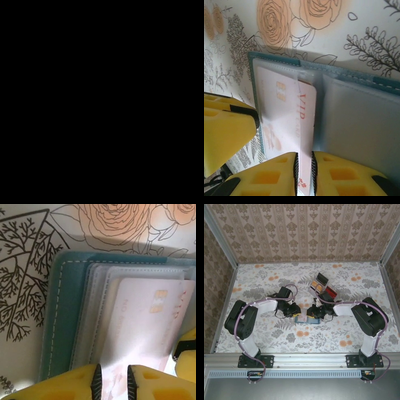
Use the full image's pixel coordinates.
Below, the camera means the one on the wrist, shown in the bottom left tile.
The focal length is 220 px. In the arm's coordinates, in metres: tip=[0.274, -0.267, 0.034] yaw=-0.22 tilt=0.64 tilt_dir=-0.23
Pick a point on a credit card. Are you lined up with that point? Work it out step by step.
Credit card: at (146, 327)
Going straight down, the gripper lands at: (106, 366)
Offset right in the image ≈ 0.023 m
Offset up in the image ≈ 0.011 m
Image right, in the arm's axes = (cos(yaw), sin(yaw)) = (cos(-0.22), sin(-0.22)) = (0.976, -0.218)
Image up, in the arm's axes = (-sin(yaw), cos(yaw)) = (0.218, 0.976)
Move = offset right · image right + offset up · image up = 0.023 · (0.976, -0.218) + 0.011 · (0.218, 0.976) = (0.025, 0.006) m
Target = tip + move = (0.274, -0.267) + (0.025, 0.006) = (0.299, -0.261) m
Distance to move = √(0.025² + 0.006²) = 0.026 m
Lined up (within 0.02 m)? 0.026 ≥ 0.02, so no
